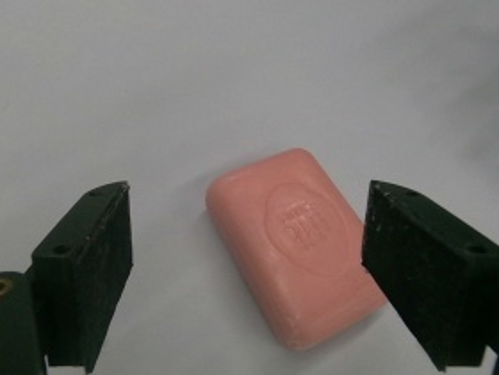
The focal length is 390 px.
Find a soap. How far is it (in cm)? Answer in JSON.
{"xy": [296, 243], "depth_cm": 15.3}
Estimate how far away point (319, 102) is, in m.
0.230
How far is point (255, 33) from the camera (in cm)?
25.7
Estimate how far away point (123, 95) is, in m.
0.220
